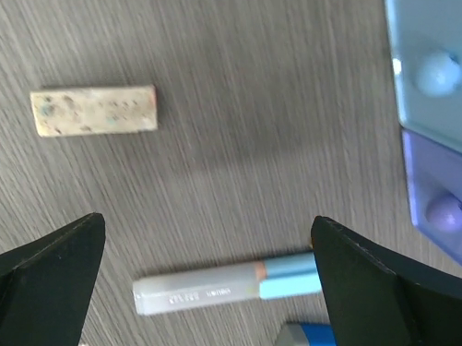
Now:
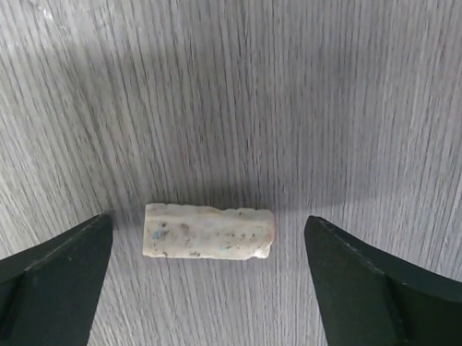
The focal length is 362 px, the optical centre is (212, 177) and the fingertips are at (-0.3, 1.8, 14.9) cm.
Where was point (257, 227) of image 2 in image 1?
[136, 94]
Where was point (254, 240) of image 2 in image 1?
[138, 108]
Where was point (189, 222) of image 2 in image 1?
[71, 95]
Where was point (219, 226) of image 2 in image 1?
[100, 95]
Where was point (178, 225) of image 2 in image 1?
[62, 98]
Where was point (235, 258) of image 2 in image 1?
[126, 131]
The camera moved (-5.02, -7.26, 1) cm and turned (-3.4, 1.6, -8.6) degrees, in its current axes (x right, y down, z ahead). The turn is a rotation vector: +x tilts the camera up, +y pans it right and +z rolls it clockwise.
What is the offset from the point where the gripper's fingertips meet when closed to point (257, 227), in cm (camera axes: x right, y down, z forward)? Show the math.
Match in image 1: (136, 94)
Lens distortion: small
Corrected for the turn = (136, 94) rotated by (3.4, -1.6, 8.6) degrees = (139, 59)
Disparity in y = 59 − 227 = -168 px
Pixels from centre = 59 − 177 = -118 px
Depth = (focal length × move down − pixels from centre × move ahead) ÷ disparity = (362 × (-7.26) − (-118) × 1) ÷ (-168) = (-2628.12 − (-118)) ÷ (-168) = -2510.12 ÷ (-168) = 14.9 cm
Right of the camera = (x − centre x) × depth ÷ focal length = (257 − 212) × 14.9 ÷ 362 = 1.9 cm
Down from the camera = (y − centre y) × depth ÷ focal length = (227 − 177) × 14.9 ÷ 362 = 2.1 cm
Offset = (right, down, depth) − fingertips = (1.9, 2.1, 14.9) − (-0.3, 1.8, 14.9) = (2.2, 0.3, 0.0) cm
Between the fingers? maybe
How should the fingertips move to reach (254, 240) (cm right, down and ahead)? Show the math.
Match in image 1: (138, 108)
Lens distortion: small
Corrected for the turn = (138, 108) rotated by (3.4, -1.6, 8.6) degrees = (139, 74)
Disparity in y = 74 − 240 = -166 px
Pixels from centre = 74 − 177 = -103 px
Depth = (focal length × move down − pixels from centre × move ahead) ÷ disparity = (362 × (-7.26) − (-103) × 1) ÷ (-166) = (-2628.12 − (-103)) ÷ (-166) = -2525.12 ÷ (-166) = 15.2 cm
Right of the camera = (x − centre x) × depth ÷ focal length = (254 − 212) × 15.2 ÷ 362 = 1.8 cm
Down from the camera = (y − centre y) × depth ÷ focal length = (240 − 177) × 15.2 ÷ 362 = 2.6 cm
Offset = (right, down, depth) − fingertips = (1.8, 2.6, 15.2) − (-0.3, 1.8, 14.9) = (2.1, 0.8, 0.3) cm
Between the fingers? maybe
